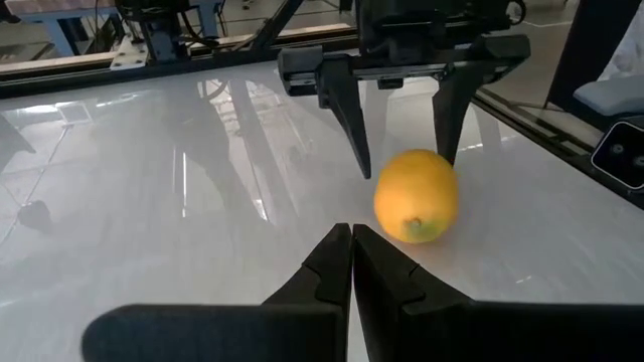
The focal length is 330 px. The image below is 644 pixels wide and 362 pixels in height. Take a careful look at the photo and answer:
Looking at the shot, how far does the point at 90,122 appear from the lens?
0.384 meters

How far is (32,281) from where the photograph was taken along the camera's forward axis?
212mm

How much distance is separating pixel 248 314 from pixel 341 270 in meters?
0.039

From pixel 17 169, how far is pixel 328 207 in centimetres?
30.7

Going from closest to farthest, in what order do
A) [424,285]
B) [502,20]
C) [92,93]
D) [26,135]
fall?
[424,285], [26,135], [92,93], [502,20]

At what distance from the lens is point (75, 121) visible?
0.387 meters

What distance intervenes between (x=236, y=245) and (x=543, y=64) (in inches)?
108.44

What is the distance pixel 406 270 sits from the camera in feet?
0.234

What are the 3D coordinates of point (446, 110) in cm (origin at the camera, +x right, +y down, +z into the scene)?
(9.2, -5.5, 24.4)

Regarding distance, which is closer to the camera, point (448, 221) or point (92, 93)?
point (448, 221)

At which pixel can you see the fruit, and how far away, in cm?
[415,196], 19.8 cm

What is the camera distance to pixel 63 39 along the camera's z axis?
1.265 meters

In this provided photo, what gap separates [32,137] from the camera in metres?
0.360

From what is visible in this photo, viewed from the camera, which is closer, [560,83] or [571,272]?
[571,272]

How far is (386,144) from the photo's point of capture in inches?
12.88

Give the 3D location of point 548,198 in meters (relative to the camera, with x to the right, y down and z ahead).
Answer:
(0.181, 0.012, 0.260)

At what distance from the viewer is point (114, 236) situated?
241mm

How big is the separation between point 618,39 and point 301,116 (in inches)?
72.04
